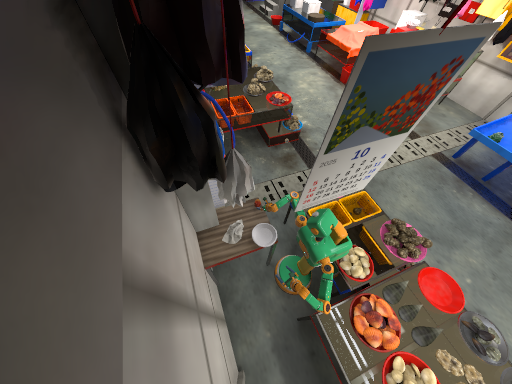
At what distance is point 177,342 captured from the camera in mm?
514

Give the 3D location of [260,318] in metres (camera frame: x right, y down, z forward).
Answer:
(0.047, 1.323, 2.042)

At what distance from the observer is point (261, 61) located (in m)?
5.581

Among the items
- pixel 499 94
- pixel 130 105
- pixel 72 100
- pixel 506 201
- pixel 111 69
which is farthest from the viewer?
pixel 499 94

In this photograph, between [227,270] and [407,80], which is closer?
[407,80]

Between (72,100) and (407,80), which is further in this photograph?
(407,80)

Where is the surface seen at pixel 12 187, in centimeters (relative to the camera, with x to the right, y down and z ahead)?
(-24.3, -0.4, 19.5)

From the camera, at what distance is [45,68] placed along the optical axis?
302mm

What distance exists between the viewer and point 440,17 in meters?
4.544

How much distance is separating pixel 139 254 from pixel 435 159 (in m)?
4.741

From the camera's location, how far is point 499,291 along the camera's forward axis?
229.0 cm

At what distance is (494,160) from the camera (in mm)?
3586

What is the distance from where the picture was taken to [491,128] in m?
3.212

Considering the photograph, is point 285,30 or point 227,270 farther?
point 285,30

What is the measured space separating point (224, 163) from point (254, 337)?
1.934 meters

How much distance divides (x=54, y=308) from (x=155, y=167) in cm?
51.2

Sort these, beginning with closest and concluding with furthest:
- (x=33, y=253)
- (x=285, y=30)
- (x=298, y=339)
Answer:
(x=33, y=253)
(x=298, y=339)
(x=285, y=30)

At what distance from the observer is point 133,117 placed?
1.768ft

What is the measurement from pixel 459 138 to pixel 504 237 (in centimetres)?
219.4

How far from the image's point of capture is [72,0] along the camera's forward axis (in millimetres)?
487

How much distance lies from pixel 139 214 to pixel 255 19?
10015mm

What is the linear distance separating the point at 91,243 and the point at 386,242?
2051 millimetres

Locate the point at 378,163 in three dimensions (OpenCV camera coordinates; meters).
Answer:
(0.444, -0.103, 0.708)
